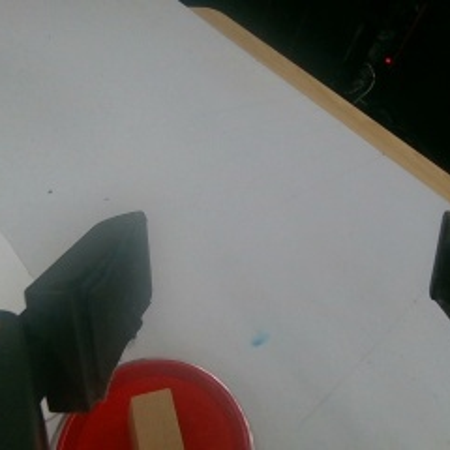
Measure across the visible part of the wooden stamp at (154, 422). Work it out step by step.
Physical size ≈ 1.6 cm
Edge pixels: (131, 427), (177, 418)
Size in the image = √((177 - 131)² + (427 - 418)²) = 47 px
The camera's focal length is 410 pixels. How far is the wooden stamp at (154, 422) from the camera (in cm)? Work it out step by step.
Distance from the camera = focal length × physical size / size in the image = 410 × 1.6 / 47 = 14.0 cm
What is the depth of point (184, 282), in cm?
23.4
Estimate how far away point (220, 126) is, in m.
0.362
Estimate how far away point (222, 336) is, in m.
0.217
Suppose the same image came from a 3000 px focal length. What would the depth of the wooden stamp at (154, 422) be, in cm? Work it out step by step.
Distance from the camera = focal length × physical size / size in the image = 3000 × 1.6 / 47 = 102.1 cm
